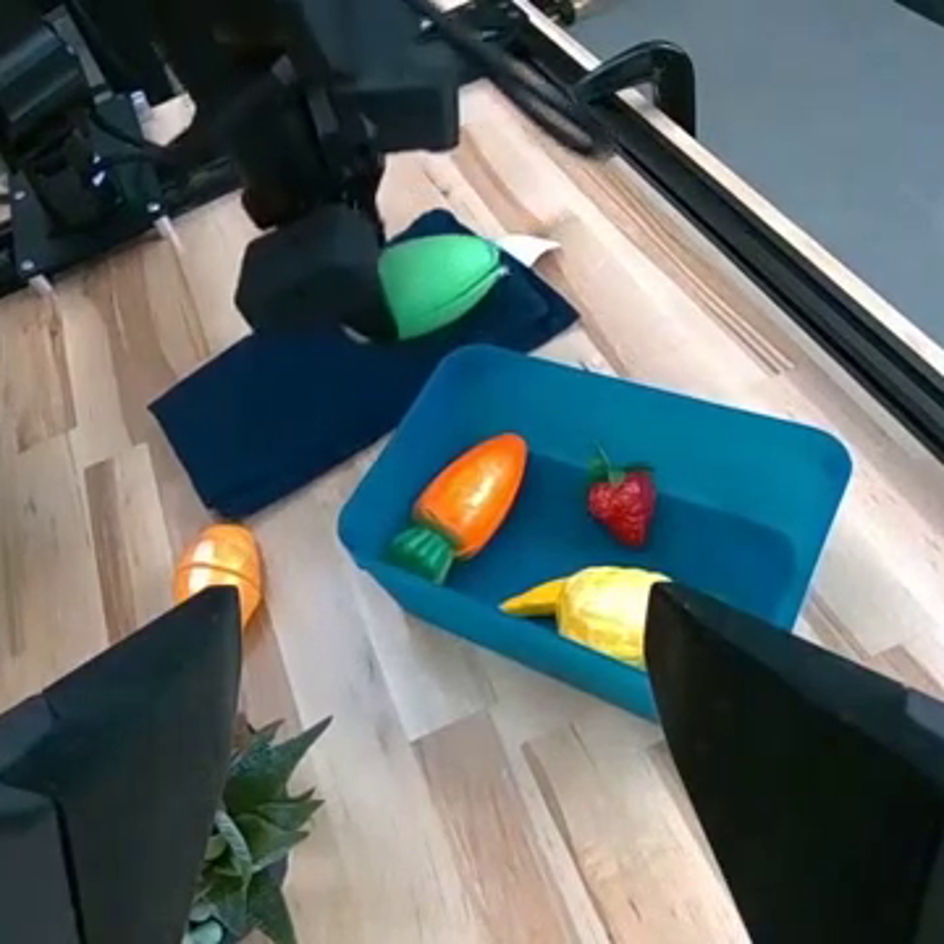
**To move the view from the carrot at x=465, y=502 over to the small strawberry at x=622, y=486, should the camera pan left or right?**
Right

**Is the x-value of the small strawberry at x=622, y=486 larger than that of the carrot in the image?**
Yes

